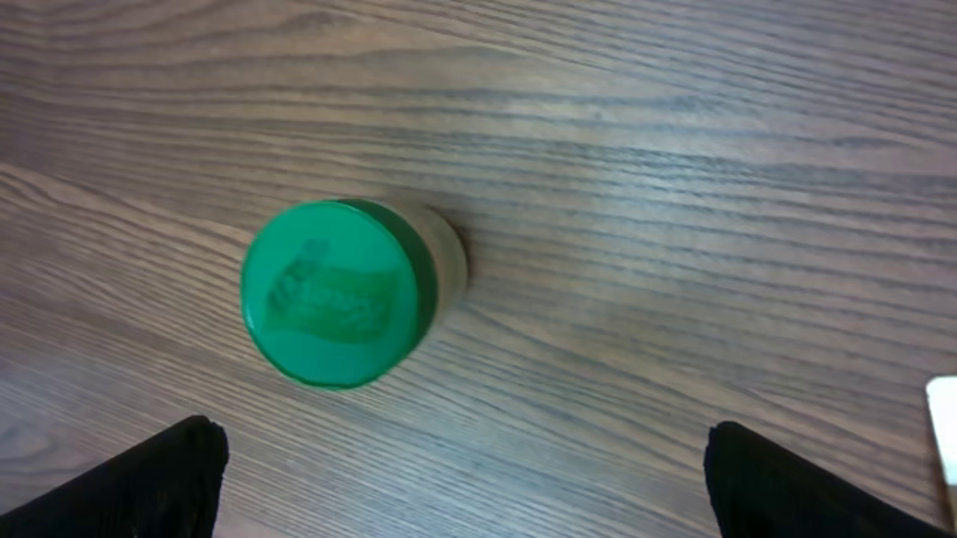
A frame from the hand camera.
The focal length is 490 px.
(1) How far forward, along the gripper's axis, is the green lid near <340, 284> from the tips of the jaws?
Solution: 72 mm
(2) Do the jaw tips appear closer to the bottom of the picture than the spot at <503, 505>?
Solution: no
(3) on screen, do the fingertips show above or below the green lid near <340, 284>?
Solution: below
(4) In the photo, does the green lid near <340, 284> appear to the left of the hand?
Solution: yes
